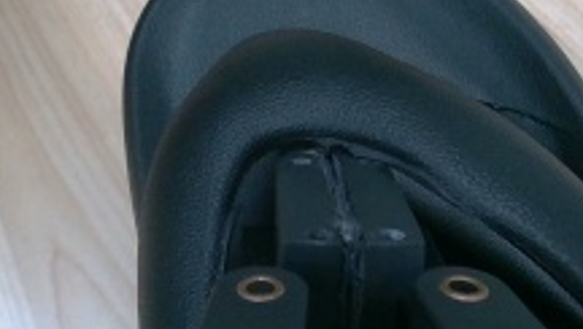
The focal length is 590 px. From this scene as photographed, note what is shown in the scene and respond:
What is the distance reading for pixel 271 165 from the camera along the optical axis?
0.314ft

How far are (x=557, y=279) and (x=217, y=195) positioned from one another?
0.173 ft

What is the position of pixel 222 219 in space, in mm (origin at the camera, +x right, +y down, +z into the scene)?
(-11, 9, 96)

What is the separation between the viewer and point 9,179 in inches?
6.98

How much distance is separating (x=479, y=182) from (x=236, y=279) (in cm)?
3.9

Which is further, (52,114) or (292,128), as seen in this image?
(52,114)

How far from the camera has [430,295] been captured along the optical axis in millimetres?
71

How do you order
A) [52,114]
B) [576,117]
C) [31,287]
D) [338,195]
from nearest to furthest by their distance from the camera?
1. [338,195]
2. [576,117]
3. [31,287]
4. [52,114]

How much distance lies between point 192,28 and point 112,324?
0.084 m

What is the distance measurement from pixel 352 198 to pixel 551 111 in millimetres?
67

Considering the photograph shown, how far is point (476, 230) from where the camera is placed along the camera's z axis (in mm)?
87

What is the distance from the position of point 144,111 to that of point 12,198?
5.1 centimetres

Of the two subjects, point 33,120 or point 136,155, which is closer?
point 136,155

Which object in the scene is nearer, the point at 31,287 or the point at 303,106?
the point at 303,106

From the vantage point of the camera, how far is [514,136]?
0.092m

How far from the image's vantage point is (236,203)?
96 millimetres

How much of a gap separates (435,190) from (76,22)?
0.150 meters

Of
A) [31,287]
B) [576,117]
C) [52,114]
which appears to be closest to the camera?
[576,117]

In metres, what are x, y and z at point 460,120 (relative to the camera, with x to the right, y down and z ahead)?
(0.026, -0.007, 0.092)

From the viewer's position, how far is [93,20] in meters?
0.194

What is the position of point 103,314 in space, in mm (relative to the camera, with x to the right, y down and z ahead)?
(-50, 40, 157)

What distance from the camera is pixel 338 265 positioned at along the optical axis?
0.077 meters

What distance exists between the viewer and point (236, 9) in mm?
165
